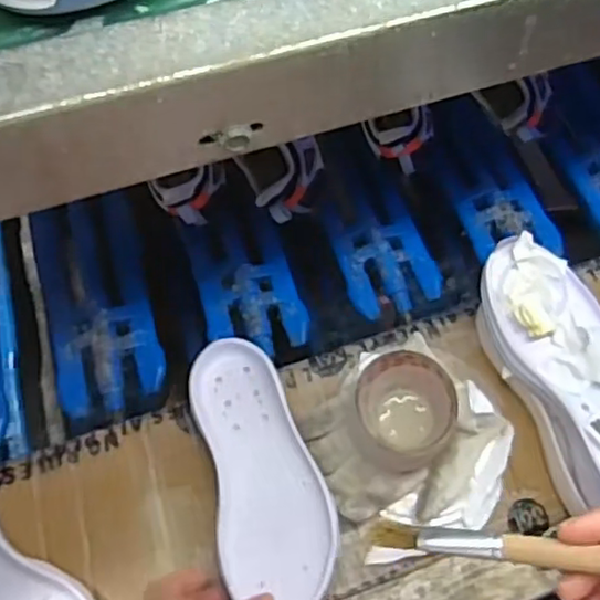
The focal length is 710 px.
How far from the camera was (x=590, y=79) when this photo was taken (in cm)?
77.5

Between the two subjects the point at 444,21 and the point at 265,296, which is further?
the point at 265,296

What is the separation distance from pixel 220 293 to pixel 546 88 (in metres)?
0.42

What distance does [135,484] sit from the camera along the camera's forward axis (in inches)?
24.28

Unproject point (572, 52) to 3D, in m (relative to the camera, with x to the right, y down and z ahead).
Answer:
(0.162, -0.146, 0.391)

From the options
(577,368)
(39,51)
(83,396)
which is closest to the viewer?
(39,51)

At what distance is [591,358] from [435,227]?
387 millimetres

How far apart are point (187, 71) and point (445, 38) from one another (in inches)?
5.17

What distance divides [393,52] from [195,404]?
0.37m

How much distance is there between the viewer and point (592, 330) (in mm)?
573

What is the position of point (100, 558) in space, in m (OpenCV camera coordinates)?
(-0.151, 0.193, 0.602)

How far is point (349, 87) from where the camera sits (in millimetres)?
357

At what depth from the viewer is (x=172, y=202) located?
2.227ft

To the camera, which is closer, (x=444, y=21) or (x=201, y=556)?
(x=444, y=21)

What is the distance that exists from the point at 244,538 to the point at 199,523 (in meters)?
0.06

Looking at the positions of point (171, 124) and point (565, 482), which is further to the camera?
point (565, 482)

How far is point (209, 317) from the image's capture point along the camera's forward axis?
70.8cm

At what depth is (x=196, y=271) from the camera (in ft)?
2.38

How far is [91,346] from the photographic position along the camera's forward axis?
0.69m

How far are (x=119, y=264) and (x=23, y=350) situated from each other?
9.41 inches

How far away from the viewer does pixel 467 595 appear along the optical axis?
584mm

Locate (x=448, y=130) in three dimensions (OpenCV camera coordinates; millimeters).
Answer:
(183, -209, 840)

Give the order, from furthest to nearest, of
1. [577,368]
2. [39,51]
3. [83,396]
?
[83,396] > [577,368] > [39,51]
